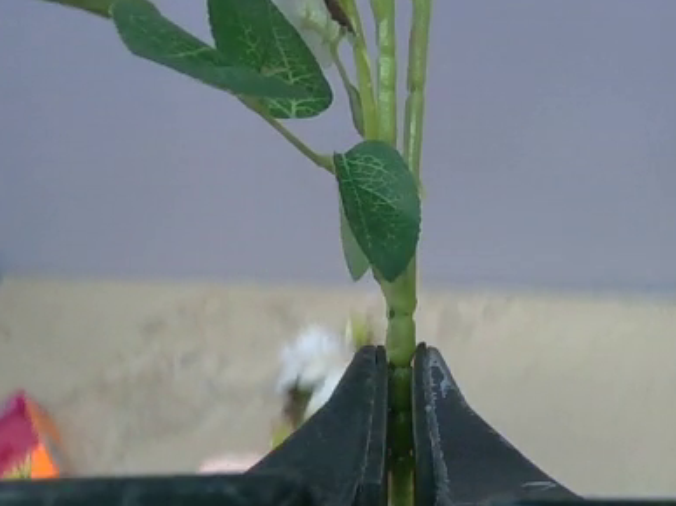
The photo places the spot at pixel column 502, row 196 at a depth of fifty-four centimetres.
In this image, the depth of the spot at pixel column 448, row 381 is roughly twelve centimetres.
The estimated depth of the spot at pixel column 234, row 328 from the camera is sixty-seven centimetres.
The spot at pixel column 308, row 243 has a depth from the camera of sixty-four centimetres.
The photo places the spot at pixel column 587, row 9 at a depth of forty-one centimetres.
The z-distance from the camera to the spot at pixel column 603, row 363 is fifty-four centimetres.
